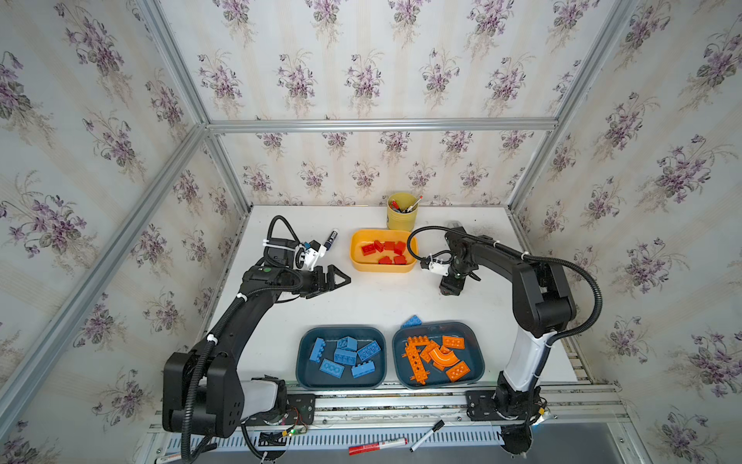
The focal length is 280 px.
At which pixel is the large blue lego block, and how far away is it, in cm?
(372, 348), 83.1 cm
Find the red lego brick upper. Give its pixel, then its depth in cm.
(368, 250), 106.3 cm
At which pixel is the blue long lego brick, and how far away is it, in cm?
(342, 356), 80.6 cm
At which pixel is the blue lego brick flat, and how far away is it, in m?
(319, 345), 0.822 m
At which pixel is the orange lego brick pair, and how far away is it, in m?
(458, 343), 0.847 m
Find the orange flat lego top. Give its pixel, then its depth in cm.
(456, 372), 79.7 cm
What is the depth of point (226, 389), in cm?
40.0
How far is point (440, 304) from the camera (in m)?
0.947
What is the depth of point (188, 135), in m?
0.881
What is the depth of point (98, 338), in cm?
59.3
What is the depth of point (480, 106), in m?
0.970
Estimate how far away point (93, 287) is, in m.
0.542
